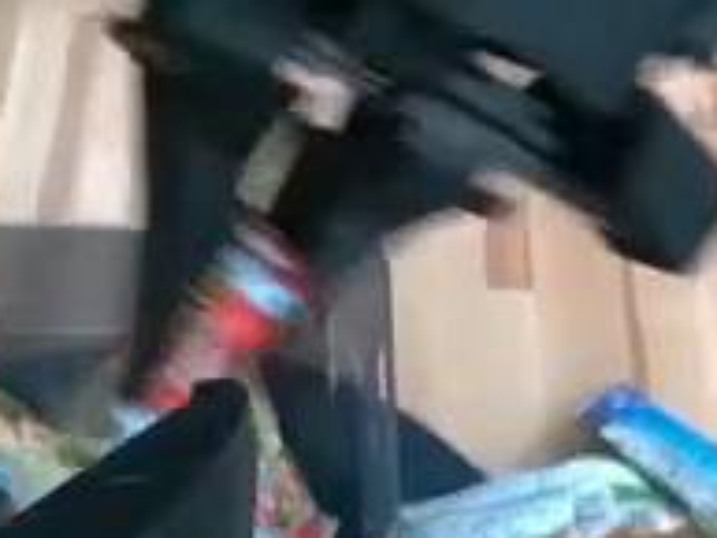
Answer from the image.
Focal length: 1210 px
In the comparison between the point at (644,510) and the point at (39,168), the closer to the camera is the point at (644,510).
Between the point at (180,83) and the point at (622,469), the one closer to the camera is the point at (180,83).
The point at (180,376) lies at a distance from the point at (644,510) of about 30.4 cm.
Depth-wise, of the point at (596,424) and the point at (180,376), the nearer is the point at (180,376).
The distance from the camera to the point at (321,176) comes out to 25.8 cm.
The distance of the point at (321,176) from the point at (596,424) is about 31.0 cm.
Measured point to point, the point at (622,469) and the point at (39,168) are 31.0 cm apart.
